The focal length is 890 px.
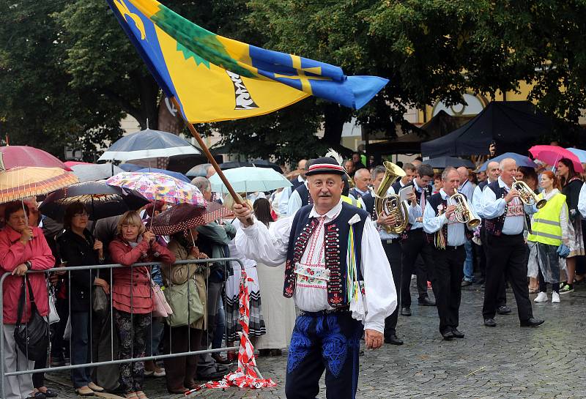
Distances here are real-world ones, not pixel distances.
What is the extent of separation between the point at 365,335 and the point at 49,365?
138 inches

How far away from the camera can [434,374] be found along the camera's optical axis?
860 cm

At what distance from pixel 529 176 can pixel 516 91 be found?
9.76 m

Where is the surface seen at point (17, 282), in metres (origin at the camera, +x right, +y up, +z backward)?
(-2.24, -0.67, -7.23)

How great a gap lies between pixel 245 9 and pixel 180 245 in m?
21.1

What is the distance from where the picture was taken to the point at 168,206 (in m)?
9.42

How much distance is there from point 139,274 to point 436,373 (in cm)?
303

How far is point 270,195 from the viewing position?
1619 cm

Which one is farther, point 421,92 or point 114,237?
point 421,92

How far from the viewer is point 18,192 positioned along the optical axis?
23.0 ft

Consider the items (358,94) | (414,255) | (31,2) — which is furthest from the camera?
(31,2)

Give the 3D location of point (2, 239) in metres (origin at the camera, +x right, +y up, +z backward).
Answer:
(-2.37, -0.33, -7.25)

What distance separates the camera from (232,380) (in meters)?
8.21

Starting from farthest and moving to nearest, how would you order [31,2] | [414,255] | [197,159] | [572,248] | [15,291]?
1. [31,2]
2. [197,159]
3. [572,248]
4. [414,255]
5. [15,291]

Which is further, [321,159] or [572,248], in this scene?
[572,248]

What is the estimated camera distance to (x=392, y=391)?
7984mm

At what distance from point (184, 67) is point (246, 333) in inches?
119

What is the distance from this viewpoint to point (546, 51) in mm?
17797

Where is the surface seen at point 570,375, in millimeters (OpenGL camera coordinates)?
(2625, -1664, -8391)

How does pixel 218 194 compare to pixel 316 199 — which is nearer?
pixel 316 199

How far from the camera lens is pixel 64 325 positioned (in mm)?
8438

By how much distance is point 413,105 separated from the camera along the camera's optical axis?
86.6 ft

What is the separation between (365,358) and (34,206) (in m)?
3.79
